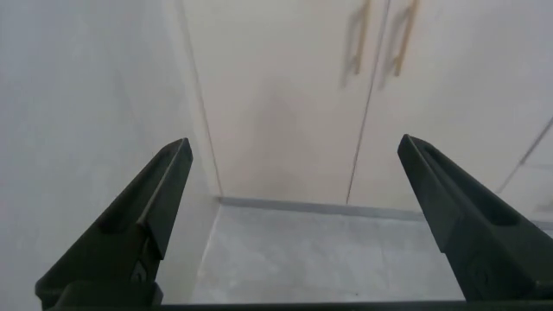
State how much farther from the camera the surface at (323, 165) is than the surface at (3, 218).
0.497 m
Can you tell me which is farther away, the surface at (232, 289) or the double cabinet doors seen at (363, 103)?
The surface at (232, 289)
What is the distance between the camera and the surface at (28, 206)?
0.325 m
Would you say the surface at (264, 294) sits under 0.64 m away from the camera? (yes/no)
No
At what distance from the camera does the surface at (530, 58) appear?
0.539 m
